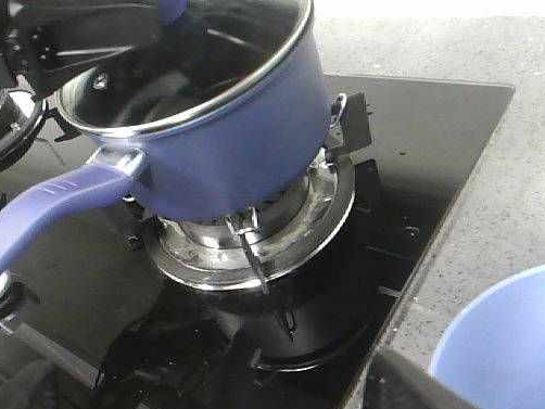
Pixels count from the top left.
In the camera image, which side of the hand is the pot at (232, 130) on: right or left?
right
What horizontal direction, left or right, takes the pot at (232, 130) to the bowl at (504, 370) in this picture?
right
Vertically in the image, from the bowl at (504, 370) to the pot at (232, 130): up or down?
up
